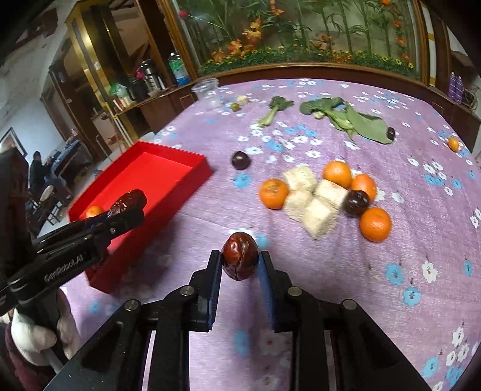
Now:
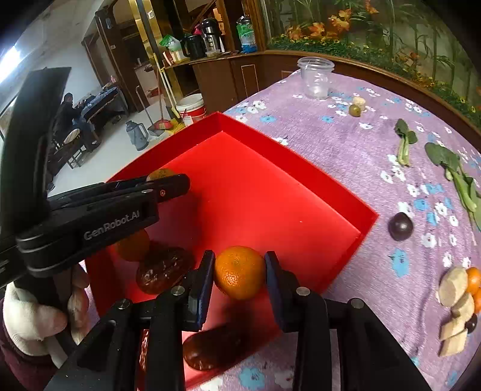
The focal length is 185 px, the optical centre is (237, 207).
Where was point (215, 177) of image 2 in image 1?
[137, 176]
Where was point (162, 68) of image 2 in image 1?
[115, 115]
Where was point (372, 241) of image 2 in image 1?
[217, 175]
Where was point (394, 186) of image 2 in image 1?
[248, 141]
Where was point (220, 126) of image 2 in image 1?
[142, 150]
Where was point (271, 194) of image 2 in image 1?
[162, 173]
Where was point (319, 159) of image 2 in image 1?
[195, 147]
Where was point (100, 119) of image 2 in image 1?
[69, 173]
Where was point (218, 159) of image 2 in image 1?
[139, 167]
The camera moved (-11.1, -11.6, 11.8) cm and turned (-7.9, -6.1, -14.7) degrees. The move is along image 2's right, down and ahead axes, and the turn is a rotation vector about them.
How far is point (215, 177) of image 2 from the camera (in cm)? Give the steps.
Match in image 1: (137, 176)
Lens distortion: too large to triangulate
Estimated depth ≈ 20.9 cm
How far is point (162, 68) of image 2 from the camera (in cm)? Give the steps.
Match in image 1: (115, 115)
Lens distortion: too large to triangulate
Estimated depth ≈ 137.2 cm
